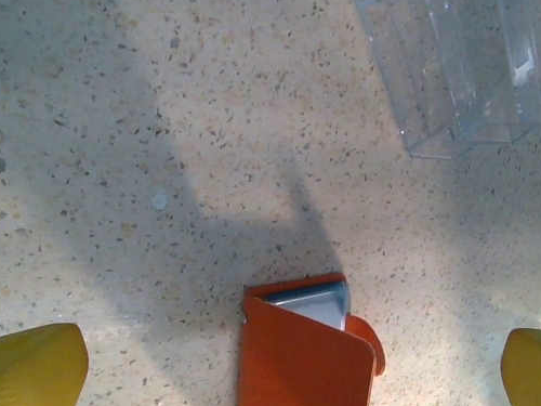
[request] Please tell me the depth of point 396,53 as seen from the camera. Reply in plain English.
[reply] About 24.2 cm from the camera.
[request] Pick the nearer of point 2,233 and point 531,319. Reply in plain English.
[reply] The nearer one is point 2,233.
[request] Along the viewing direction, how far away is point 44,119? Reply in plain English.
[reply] That's 16.9 cm.
